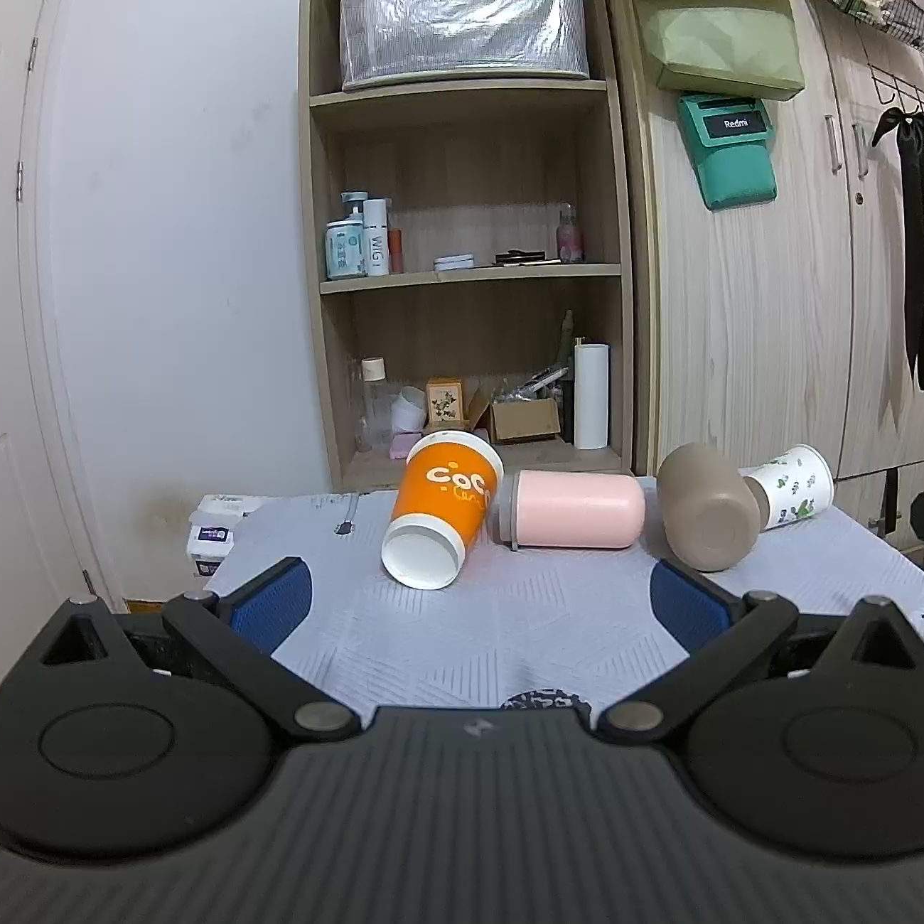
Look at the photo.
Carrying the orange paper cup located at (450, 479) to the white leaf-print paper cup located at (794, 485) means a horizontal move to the right in the frame.
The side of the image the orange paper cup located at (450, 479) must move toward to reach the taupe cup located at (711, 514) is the right.
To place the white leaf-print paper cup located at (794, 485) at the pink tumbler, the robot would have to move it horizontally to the left in the image.
